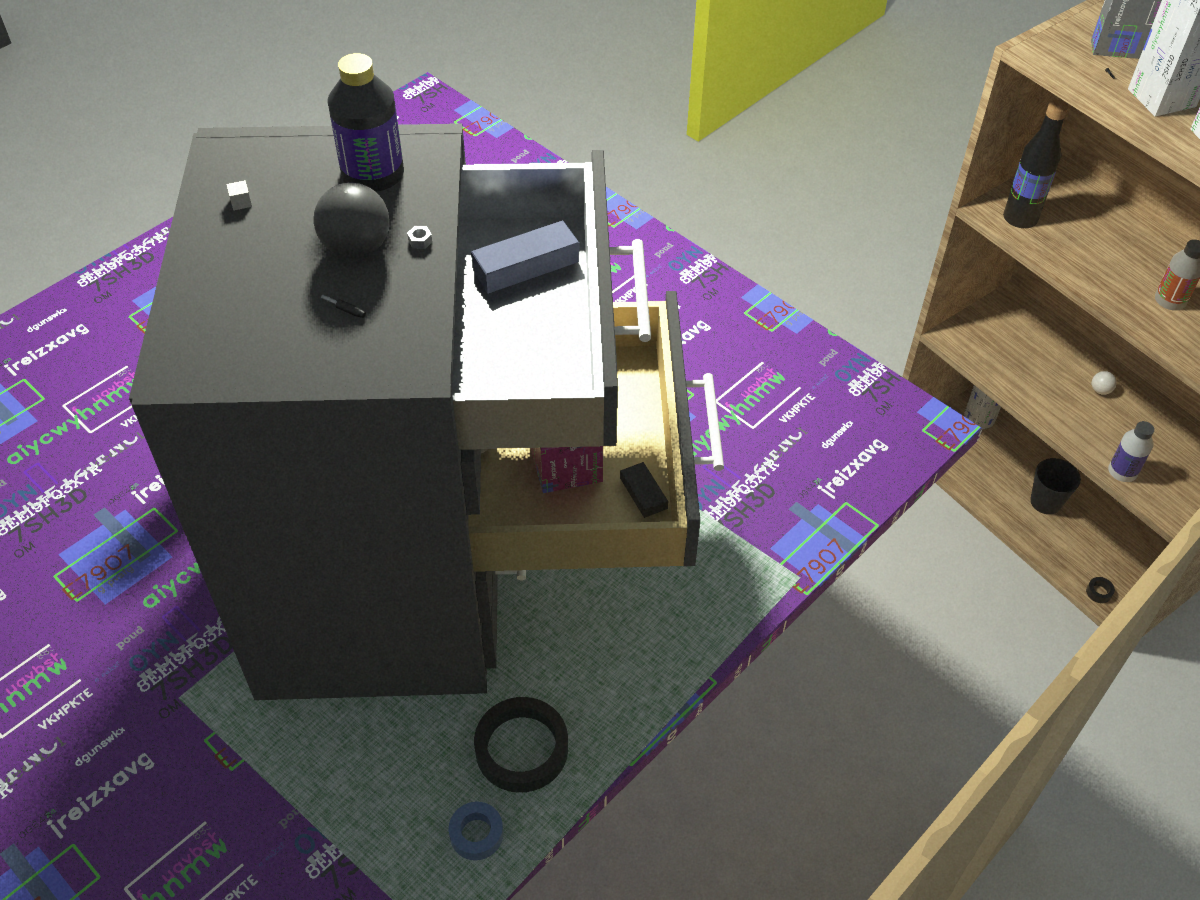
### Based on this photo, what's the distance between the nut seen at (419, 241) and the spot at pixel (367, 692)? Answer in feet.
About 1.8 ft.

### I want the one farther from the camera, the nut seen at (419, 241) or the spot at pixel (793, 309).
The spot at pixel (793, 309).

### Let me know the depth of the block seen at (239, 195). Answer in feet.
About 4.0 ft.

